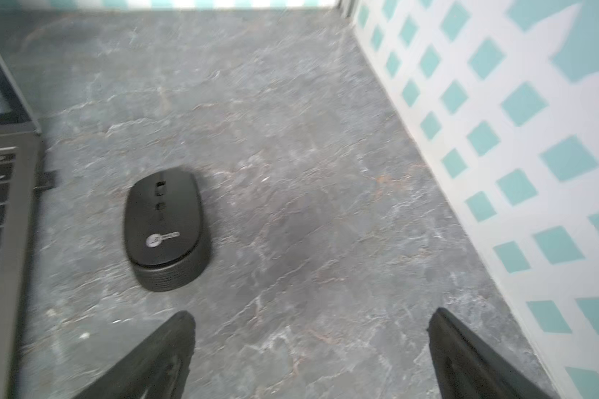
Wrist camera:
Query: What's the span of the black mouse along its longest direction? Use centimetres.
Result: approx. 9.8 centimeters
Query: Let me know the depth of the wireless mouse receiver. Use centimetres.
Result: approx. 20.9 centimeters
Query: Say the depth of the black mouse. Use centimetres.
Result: approx. 19.2 centimeters
